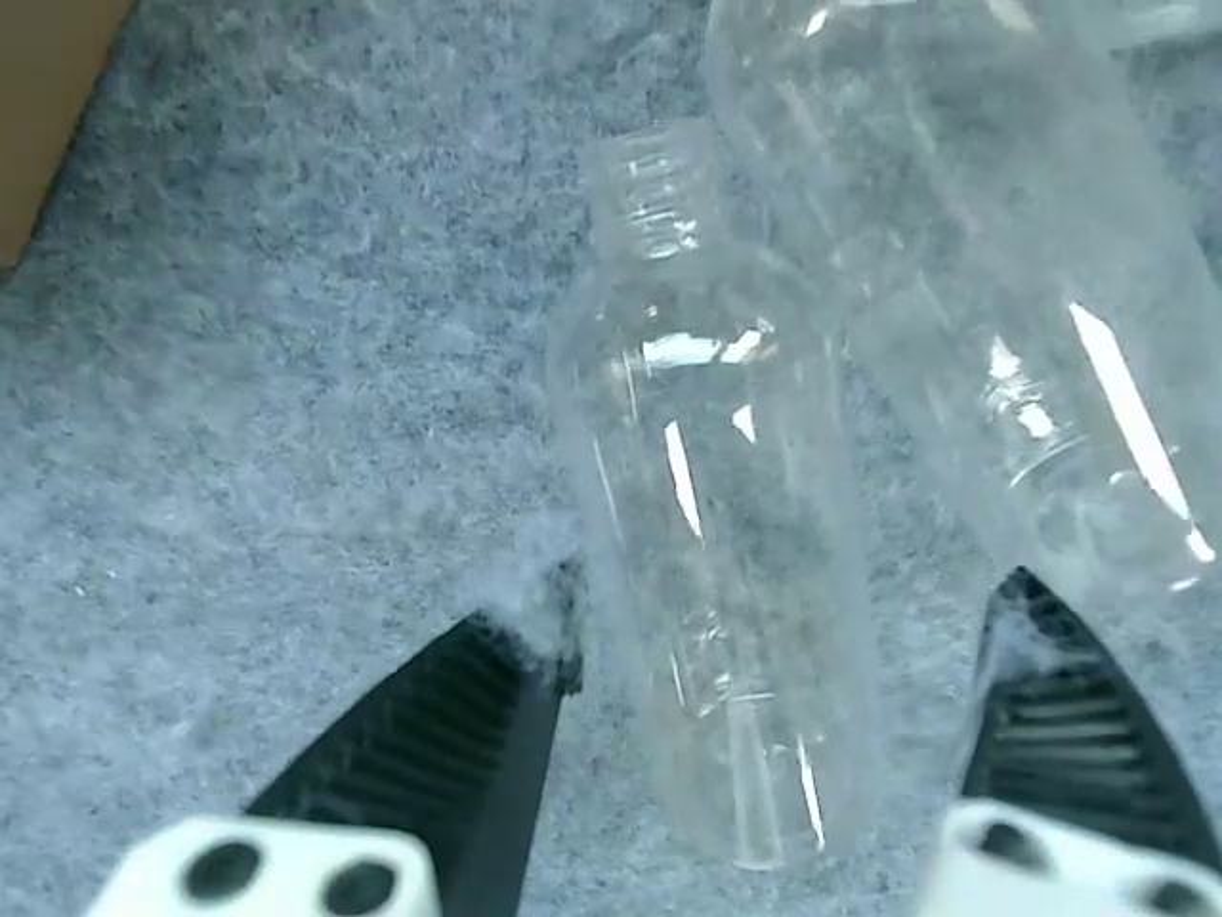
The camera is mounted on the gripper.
Toward the cardboard box at pixel (52, 39): must the bottle at pixel (690, 362) shift left or right in the frame?
Answer:
Left
In the image, should the bottle at pixel (690, 362) move up or down to reach the cardboard box at pixel (52, 39)?
Answer:
Up
Is the width of the bottle at pixel (690, 362) under 9.6 cm? Return a boolean.
Answer:
True
